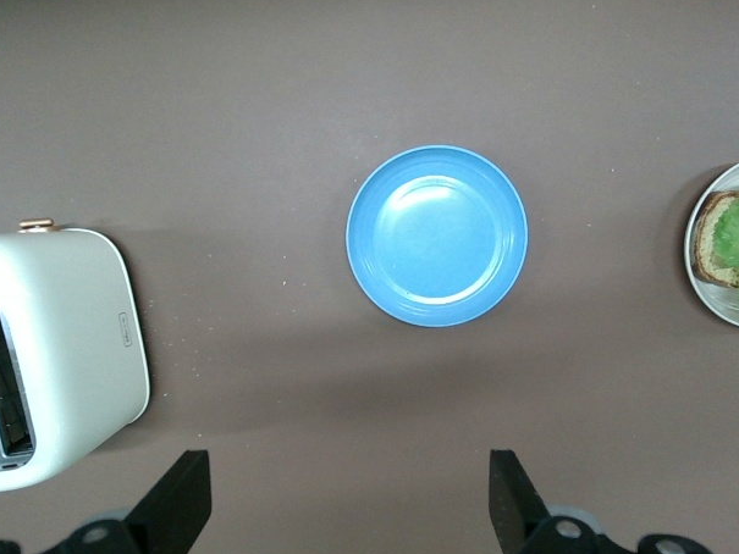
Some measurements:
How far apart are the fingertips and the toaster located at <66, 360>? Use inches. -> 14.4 inches
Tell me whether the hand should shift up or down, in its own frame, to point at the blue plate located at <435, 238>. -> up
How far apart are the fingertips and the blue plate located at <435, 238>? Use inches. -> 15.4 inches
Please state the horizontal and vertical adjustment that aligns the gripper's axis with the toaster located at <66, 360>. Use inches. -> left 10.5 inches and down 1.2 inches
